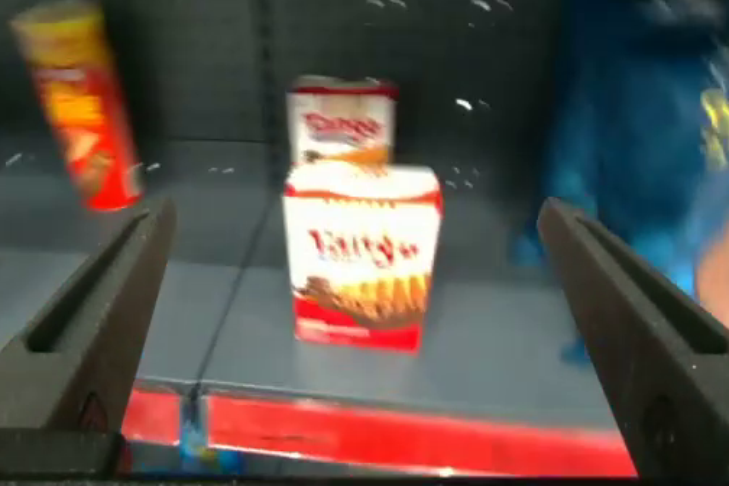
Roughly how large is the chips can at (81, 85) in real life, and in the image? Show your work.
Actual size ≈ 22.1 cm
Edges: (50, 2), (127, 206)
Apparent size = sqrt((127 - 50)^2 + (206 - 2)^2) = 218 px
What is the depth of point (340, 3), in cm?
47.4
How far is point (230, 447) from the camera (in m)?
0.349
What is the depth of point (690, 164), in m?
0.300
